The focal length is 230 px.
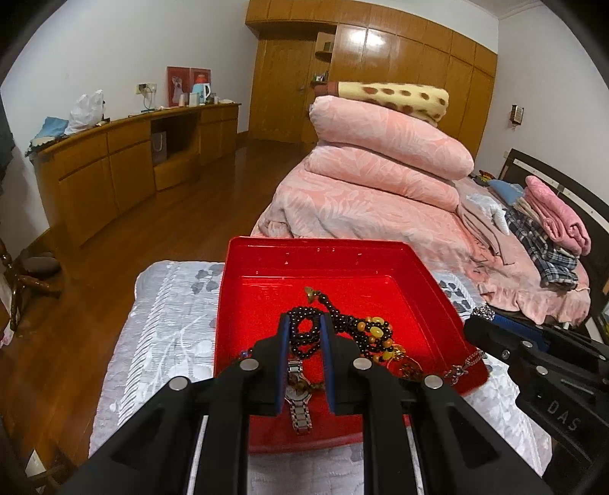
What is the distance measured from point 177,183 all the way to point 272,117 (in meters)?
2.354

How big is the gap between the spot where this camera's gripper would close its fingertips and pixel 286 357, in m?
0.044

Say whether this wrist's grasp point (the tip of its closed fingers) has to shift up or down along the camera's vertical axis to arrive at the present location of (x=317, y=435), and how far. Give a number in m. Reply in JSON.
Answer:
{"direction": "down", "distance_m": 0.124}

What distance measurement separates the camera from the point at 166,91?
4.842ft

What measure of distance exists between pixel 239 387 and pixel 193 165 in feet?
6.716

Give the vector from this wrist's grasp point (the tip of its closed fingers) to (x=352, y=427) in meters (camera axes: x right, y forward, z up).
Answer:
(0.045, 0.045, -0.123)

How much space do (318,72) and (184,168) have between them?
95.49 inches

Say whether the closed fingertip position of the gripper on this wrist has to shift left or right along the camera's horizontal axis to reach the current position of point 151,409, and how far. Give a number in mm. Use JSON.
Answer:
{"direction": "left", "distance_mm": 47}

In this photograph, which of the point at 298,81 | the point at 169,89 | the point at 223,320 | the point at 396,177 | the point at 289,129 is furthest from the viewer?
the point at 289,129

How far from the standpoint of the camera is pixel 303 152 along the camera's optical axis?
2904 mm

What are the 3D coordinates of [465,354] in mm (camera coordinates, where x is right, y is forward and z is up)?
(174, 194, -103)

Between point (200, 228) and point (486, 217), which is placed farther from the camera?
point (200, 228)

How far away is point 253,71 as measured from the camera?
109.01 inches

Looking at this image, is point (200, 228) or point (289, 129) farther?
point (289, 129)

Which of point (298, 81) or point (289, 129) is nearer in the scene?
point (298, 81)

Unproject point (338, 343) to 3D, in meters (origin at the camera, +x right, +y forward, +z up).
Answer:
(0.014, 0.091, -0.034)

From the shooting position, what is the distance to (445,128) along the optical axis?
7.825 ft

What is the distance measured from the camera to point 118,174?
101.0 cm

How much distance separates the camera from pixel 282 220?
70.6 centimetres

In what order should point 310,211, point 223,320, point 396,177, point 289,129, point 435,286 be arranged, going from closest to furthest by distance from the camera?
point 223,320 → point 435,286 → point 310,211 → point 396,177 → point 289,129

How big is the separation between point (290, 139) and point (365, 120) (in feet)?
10.085

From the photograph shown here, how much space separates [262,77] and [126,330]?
3967 millimetres

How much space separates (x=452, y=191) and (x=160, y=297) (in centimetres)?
97.7

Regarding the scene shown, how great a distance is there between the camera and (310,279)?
0.329 metres

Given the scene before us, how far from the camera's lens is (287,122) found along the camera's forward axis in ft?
10.481

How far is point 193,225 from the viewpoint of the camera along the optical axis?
1.244m

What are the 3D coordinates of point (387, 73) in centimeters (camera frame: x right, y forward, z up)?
(105.8, 213.6, 237.5)
